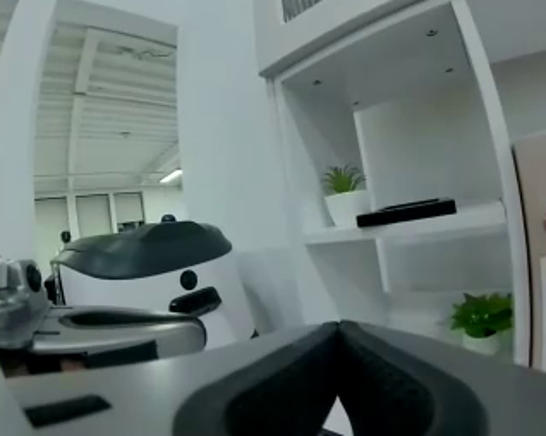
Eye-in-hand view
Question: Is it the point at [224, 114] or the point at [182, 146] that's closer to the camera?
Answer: point at [224, 114]

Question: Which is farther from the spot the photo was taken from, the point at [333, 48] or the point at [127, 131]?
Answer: point at [127, 131]

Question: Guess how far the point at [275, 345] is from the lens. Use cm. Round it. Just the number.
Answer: 9

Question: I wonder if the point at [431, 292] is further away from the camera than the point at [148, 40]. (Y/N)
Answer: N

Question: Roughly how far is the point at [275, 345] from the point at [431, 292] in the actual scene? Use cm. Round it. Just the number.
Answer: 52

